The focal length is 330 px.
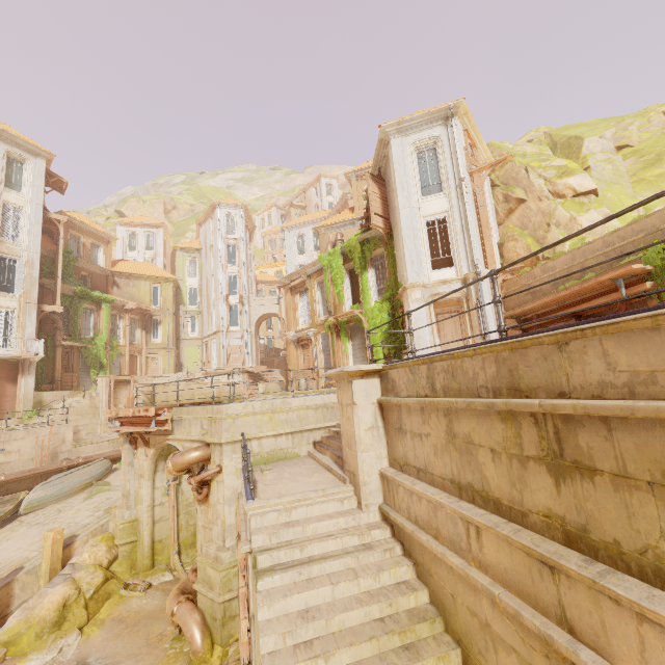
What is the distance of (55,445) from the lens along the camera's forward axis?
1931 centimetres

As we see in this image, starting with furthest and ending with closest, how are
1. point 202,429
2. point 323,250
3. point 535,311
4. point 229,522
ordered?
point 323,250 → point 535,311 → point 202,429 → point 229,522

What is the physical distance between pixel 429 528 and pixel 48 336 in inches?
1272

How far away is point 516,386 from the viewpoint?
377 centimetres

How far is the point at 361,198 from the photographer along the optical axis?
26422mm

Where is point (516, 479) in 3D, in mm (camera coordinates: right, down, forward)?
(2117, 1688, 3816)

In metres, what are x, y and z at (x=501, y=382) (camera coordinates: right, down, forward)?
(2.03, 0.60, 3.99)

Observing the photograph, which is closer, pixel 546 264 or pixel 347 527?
pixel 347 527

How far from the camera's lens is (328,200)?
63906mm

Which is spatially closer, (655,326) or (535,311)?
(655,326)

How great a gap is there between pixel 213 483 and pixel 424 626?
23.5ft

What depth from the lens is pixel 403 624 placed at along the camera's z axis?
4840 mm

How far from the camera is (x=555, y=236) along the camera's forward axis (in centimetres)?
1644

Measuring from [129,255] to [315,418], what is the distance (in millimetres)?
46803

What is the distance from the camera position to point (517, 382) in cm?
376

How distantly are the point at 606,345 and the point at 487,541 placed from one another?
2.72m

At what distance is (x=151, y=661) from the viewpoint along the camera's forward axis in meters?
9.04

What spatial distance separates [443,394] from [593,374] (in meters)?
2.30

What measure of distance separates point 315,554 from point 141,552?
11066 millimetres

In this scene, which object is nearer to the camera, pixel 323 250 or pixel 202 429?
pixel 202 429

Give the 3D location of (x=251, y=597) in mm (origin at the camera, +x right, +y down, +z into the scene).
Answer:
(-1520, 5012, 6277)

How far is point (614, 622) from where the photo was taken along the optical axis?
8.81ft

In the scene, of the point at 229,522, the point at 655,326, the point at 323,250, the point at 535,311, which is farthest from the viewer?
the point at 323,250
